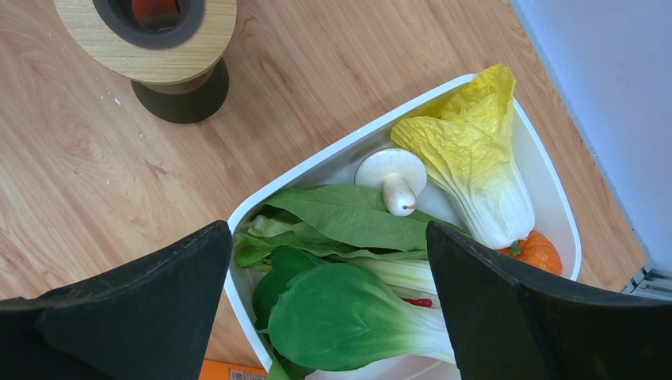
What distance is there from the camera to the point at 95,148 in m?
0.321

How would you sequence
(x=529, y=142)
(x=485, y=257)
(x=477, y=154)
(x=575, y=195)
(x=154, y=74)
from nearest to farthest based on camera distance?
(x=485, y=257) → (x=154, y=74) → (x=477, y=154) → (x=529, y=142) → (x=575, y=195)

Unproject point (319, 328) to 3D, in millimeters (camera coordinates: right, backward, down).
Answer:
(-10, -272, 113)

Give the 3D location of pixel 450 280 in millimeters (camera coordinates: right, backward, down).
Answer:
(41, -119, 32)

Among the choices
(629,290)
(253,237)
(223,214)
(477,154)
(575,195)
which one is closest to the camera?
(253,237)

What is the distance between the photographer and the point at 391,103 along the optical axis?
41.3 cm

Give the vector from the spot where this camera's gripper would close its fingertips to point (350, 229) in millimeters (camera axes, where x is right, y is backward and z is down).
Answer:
(23, -170, 21)

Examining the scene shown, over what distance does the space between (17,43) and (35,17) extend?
2.9 centimetres

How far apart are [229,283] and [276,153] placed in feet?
0.498

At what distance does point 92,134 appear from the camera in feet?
1.052

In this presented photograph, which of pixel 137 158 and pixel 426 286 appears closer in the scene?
pixel 137 158

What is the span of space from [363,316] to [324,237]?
77 millimetres

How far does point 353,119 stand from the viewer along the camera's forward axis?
1.306 feet

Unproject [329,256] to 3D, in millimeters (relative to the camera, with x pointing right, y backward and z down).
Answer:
(-3, -314, 63)

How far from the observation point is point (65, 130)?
314mm

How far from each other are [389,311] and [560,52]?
1.462 feet

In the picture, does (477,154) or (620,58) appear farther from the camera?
(620,58)

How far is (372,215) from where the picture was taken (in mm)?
329

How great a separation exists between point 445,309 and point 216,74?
30.2cm

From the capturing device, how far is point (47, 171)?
310 mm

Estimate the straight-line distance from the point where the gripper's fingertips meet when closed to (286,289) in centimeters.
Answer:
14.5

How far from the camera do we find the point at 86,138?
0.319 m

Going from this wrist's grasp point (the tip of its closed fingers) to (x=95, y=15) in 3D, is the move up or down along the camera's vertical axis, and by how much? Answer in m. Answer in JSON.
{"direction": "up", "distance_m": 0.119}

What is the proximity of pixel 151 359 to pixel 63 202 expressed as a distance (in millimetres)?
311

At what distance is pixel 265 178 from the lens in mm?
366

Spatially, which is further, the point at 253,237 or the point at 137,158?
the point at 137,158

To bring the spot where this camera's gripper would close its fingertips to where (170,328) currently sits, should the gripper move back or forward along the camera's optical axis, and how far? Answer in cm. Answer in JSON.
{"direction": "back", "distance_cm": 5.9}
